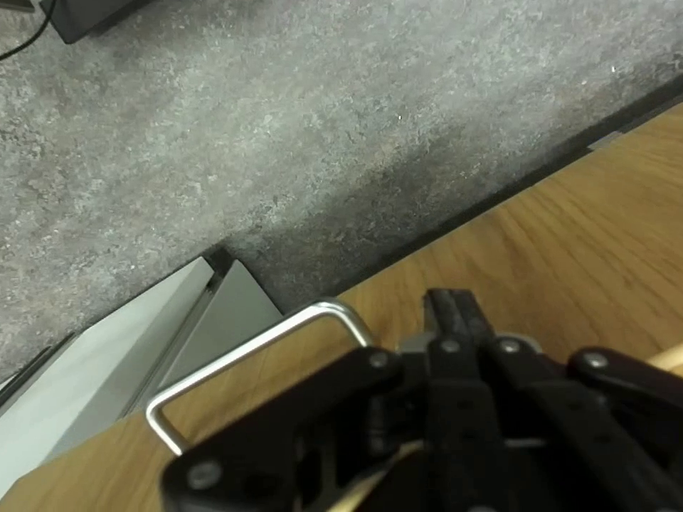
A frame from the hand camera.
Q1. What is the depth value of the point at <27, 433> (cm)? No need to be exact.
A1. 56

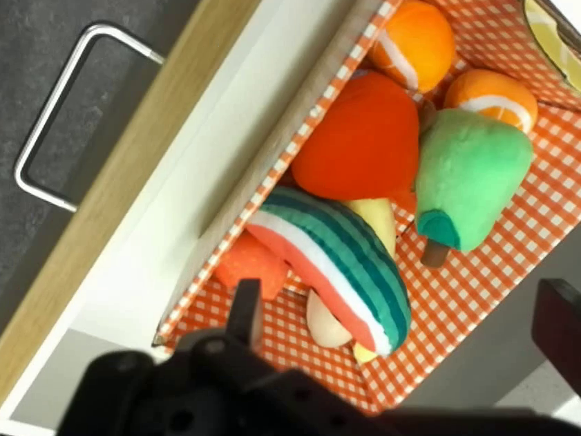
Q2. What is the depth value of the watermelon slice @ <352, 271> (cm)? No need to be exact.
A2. 28

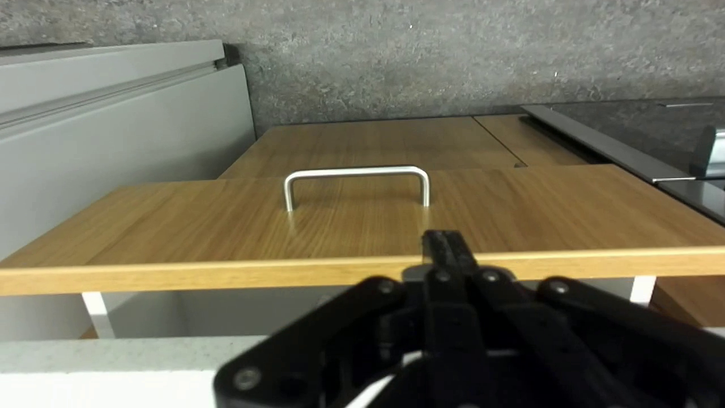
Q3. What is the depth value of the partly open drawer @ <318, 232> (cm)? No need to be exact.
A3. 27

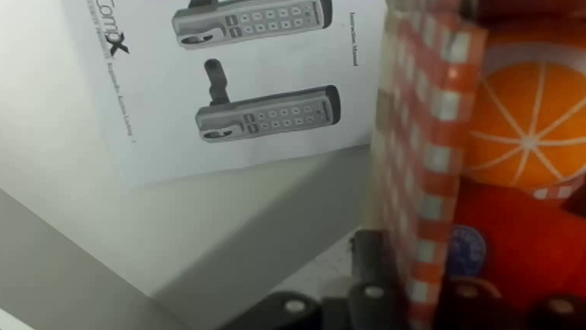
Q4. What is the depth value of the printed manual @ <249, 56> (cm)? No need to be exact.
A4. 35

